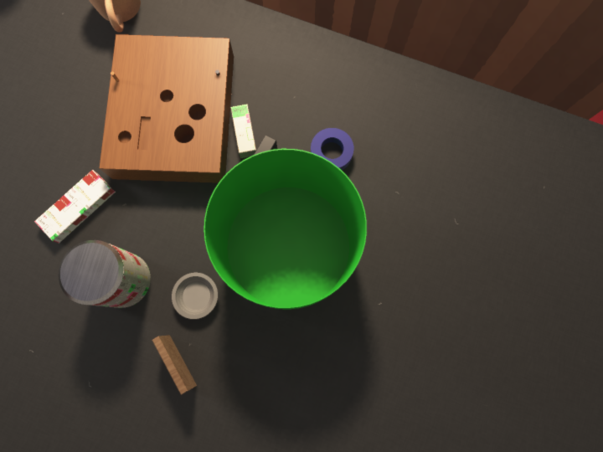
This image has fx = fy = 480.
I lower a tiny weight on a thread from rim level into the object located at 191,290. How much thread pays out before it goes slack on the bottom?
0.4 inches.
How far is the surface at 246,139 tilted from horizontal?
0 degrees.
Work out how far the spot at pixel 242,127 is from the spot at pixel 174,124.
3.6 inches.
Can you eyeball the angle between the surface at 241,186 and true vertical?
2 degrees.
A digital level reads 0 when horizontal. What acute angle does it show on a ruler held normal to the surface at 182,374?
1 degree.
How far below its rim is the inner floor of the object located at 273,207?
5.4 inches.
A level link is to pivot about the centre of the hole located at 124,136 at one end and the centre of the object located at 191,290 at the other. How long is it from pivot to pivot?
9.0 inches.
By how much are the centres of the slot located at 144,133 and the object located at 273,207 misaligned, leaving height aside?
9.5 inches.
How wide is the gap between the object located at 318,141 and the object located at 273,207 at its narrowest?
1.3 inches.
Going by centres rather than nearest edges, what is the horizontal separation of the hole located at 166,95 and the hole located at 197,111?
1.9 inches.
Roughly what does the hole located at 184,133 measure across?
1.1 inches.
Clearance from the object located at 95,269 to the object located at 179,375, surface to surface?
2.3 inches.
